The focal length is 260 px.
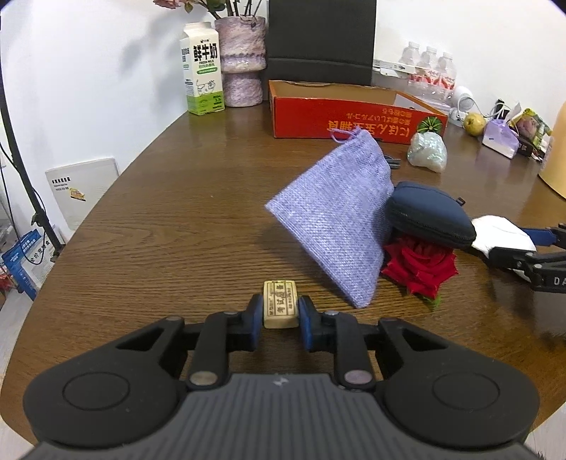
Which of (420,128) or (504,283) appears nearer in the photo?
(504,283)

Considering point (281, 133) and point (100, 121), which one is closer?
point (281, 133)

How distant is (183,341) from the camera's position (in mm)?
88

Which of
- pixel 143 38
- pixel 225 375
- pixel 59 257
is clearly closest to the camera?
pixel 225 375

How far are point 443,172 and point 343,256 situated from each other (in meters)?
0.30

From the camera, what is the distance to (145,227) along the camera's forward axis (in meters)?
0.24

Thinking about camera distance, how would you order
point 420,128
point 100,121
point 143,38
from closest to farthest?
point 420,128 < point 143,38 < point 100,121

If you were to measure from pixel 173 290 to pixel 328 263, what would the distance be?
11.6 cm

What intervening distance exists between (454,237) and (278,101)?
1.068 feet

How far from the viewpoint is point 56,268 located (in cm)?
19.3

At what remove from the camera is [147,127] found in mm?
724

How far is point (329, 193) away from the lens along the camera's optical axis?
0.599 ft

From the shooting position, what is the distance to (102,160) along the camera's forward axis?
30.48 inches

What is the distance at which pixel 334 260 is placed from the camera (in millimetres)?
165

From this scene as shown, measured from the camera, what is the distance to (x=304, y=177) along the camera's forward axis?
0.18 metres

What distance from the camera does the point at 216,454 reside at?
0.03m

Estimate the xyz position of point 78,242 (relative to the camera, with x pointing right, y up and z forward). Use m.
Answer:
(-0.220, -0.007, 0.223)

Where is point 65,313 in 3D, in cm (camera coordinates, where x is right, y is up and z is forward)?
(-18.1, -6.5, 15.8)

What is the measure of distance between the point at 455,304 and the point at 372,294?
0.07m

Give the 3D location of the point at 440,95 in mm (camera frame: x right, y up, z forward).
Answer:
(474, 417, 599)

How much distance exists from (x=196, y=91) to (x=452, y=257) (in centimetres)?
58.5

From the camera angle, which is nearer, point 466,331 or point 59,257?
point 466,331

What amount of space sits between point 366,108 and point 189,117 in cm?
40.0
